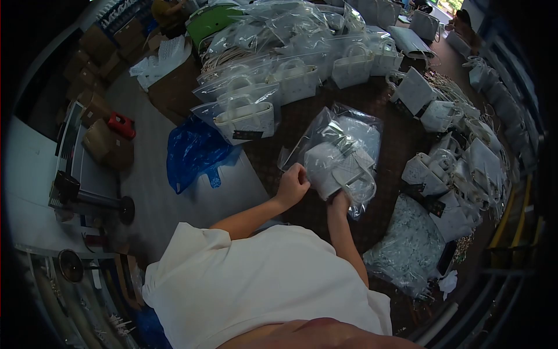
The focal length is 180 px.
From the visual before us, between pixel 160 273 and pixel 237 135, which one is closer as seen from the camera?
pixel 160 273

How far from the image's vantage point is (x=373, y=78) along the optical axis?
28.33 inches

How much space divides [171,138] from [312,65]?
1.359 m

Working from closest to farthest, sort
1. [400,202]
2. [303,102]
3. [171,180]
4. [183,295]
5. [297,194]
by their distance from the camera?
[183,295], [297,194], [400,202], [303,102], [171,180]

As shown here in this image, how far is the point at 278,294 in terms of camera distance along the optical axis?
0.566 feet

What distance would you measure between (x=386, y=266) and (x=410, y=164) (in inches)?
14.61

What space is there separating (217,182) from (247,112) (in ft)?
3.358

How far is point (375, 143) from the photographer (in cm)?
61.5

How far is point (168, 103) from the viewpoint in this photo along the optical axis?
1.138m

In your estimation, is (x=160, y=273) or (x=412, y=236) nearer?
(x=160, y=273)

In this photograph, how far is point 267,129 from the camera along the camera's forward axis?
25.44 inches

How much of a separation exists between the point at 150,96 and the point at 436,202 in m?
1.849

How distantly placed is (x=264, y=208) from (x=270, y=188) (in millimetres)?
245

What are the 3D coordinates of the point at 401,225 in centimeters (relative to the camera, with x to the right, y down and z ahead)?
(43.6, 17.8, 50.2)

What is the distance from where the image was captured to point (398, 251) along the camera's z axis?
1.559ft

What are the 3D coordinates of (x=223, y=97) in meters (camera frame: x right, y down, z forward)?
(-0.206, -0.290, 0.595)

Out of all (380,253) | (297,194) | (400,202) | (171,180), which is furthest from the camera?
(171,180)

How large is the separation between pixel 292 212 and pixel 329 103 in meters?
0.498

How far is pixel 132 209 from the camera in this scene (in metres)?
1.416

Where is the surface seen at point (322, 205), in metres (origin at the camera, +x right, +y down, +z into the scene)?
(0.153, 0.105, 0.605)

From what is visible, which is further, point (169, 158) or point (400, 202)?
point (169, 158)

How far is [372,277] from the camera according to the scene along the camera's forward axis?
1.667ft

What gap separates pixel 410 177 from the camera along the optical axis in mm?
532
